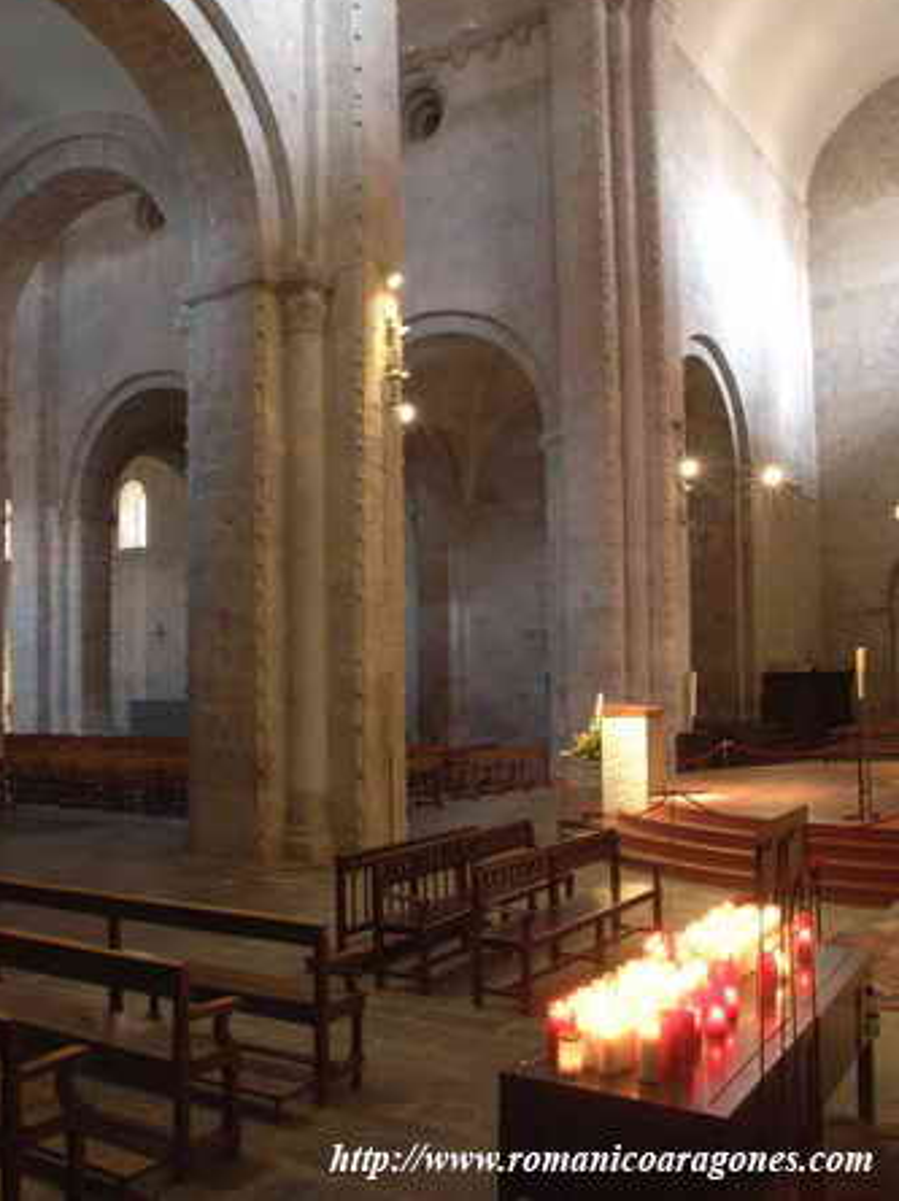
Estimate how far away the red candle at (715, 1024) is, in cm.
370.9
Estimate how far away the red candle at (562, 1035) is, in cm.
349.8
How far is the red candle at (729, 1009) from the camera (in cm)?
386.3
